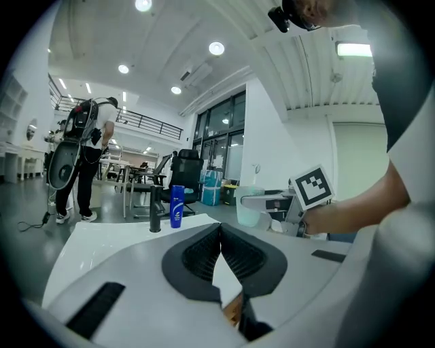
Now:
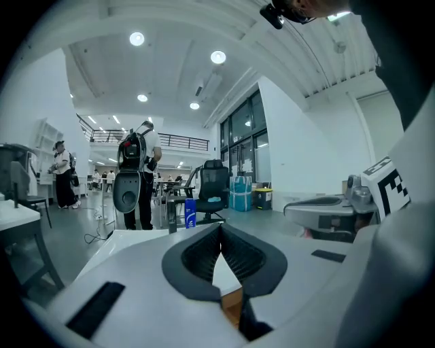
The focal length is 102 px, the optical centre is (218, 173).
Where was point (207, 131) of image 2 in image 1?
[182, 119]
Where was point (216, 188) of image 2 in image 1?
[188, 179]
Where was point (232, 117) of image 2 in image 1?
[211, 111]
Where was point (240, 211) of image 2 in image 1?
[208, 205]
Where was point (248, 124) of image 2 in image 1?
[226, 121]
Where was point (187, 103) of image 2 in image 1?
[169, 86]
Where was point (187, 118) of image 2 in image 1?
[165, 102]
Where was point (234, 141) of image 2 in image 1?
[209, 135]
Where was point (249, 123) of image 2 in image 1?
[227, 121]
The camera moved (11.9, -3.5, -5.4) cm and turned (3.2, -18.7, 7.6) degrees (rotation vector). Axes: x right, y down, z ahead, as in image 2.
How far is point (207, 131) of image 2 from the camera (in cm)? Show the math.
Match in image 1: (182, 119)
Lens distortion: too large to triangulate
Depth ~ 675.1 cm
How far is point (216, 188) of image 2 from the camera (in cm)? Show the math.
Match in image 1: (188, 179)
Lens distortion: small
With the camera's turn undone = (188, 179) rotated by (-3.2, 18.7, -7.6) degrees = (223, 186)
Parallax in x = 223 - 216 = 7 px, too small to triangulate
Depth ~ 164.4 cm
